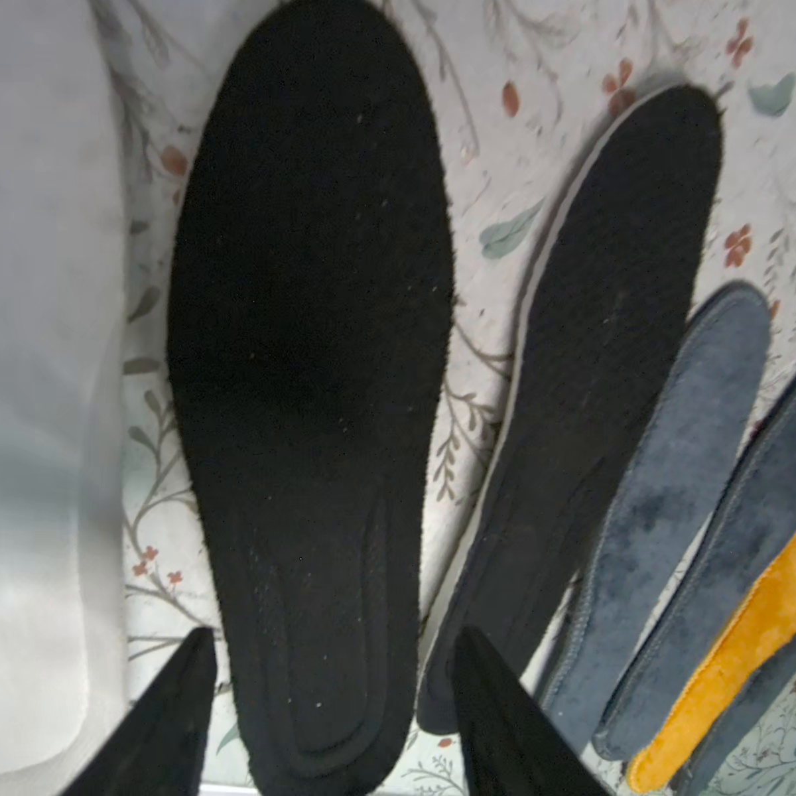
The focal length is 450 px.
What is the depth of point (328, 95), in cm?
10.3
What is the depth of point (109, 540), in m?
0.116
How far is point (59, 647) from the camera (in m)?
0.118
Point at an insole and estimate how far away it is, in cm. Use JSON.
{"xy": [312, 255], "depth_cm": 11.3}
